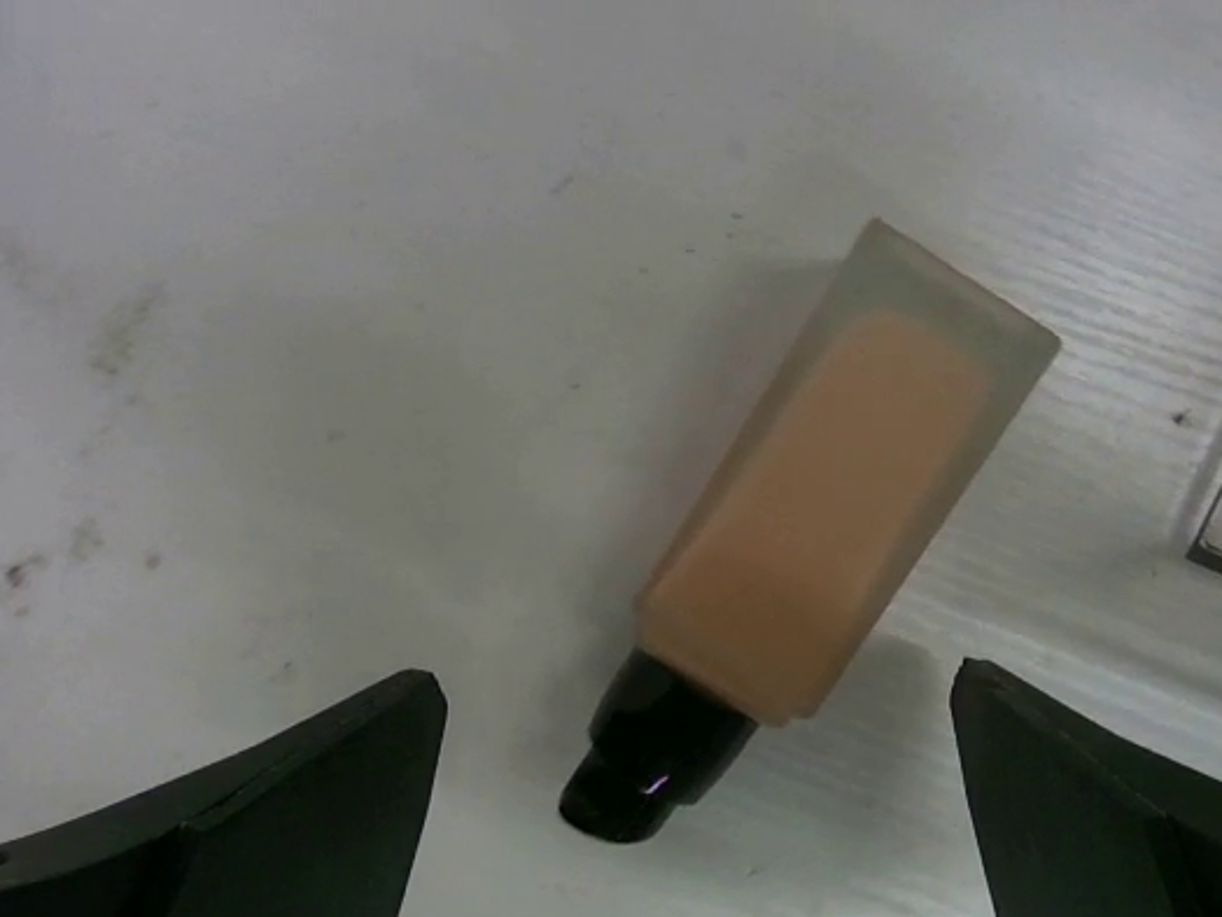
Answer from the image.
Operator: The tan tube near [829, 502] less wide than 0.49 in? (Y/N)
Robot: N
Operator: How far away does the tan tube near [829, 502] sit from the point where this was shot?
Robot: The tan tube near [829, 502] sits about 129 mm away.
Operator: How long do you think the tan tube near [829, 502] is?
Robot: It's 100 mm long.
